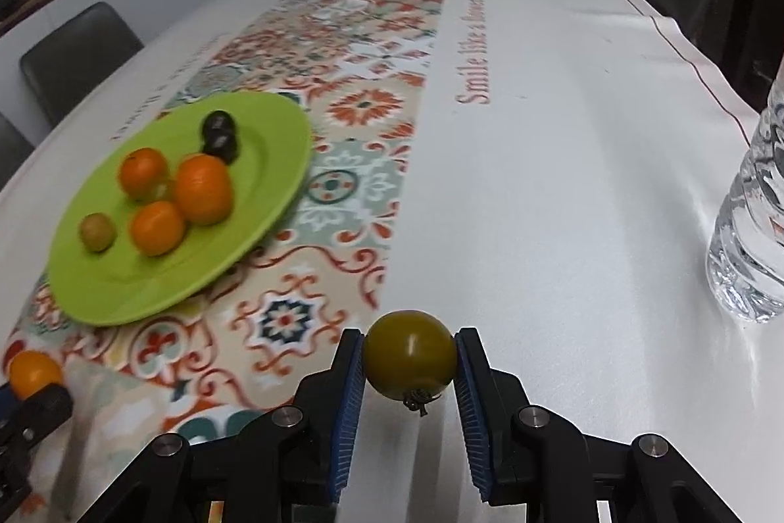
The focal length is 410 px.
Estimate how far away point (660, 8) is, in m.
0.418
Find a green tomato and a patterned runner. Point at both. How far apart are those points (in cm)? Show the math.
Green tomato: pixel (408, 352), depth ≈ 10.2 cm
Patterned runner: pixel (346, 46), depth ≈ 38.5 cm
Gap in the image plane ≈ 23.1 cm
Depth gap = 38.5 - 10.2 = 28.3 cm
Total distance = √(gap in the image plane² + depth gap²) = √(23.1² + 28.3²) = 36.5 cm
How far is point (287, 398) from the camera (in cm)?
15.4
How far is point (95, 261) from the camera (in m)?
0.214
